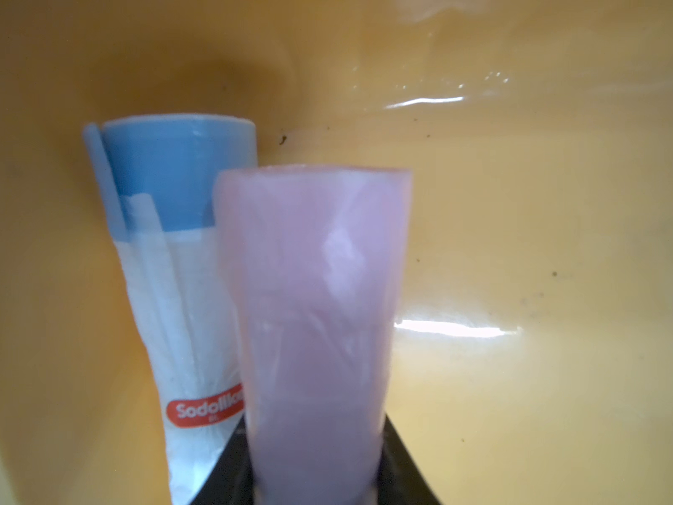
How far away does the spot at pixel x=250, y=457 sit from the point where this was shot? About 7.0 cm
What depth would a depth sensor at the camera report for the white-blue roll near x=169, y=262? About 7.9 cm
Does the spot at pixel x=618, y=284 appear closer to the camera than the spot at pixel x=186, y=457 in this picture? No
